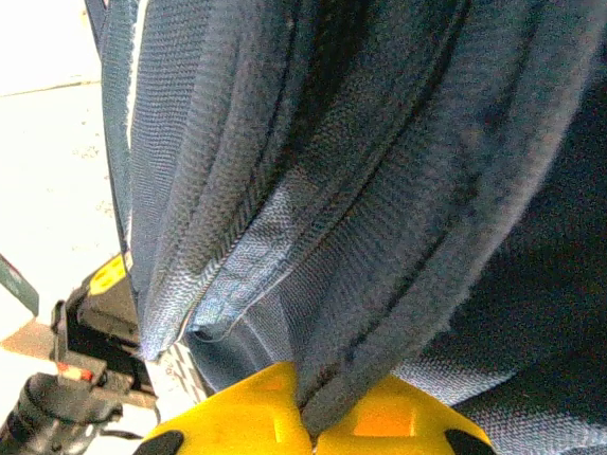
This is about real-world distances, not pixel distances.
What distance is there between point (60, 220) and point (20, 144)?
6.05 inches

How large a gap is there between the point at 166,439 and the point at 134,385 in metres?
0.23

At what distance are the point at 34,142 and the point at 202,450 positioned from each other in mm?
864

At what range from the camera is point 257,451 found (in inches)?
2.39

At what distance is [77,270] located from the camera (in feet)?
2.46

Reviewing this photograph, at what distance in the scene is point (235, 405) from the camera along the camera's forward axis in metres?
0.07

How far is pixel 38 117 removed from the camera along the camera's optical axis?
0.77 metres

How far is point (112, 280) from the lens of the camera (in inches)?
10.53

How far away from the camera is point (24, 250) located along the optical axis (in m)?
0.72

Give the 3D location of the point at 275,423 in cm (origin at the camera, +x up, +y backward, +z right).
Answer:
(-3.2, -6.8, -0.5)

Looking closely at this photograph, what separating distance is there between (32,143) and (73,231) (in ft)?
0.58

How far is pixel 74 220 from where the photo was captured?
763mm

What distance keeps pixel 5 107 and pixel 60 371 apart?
706 mm

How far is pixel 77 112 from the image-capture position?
798 millimetres

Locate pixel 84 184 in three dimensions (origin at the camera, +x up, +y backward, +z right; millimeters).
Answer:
(81, -781, -414)

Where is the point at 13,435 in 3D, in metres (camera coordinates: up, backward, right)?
(-0.133, -0.265, -0.186)

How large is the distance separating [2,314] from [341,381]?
249mm

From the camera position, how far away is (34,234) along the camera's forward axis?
0.73 m
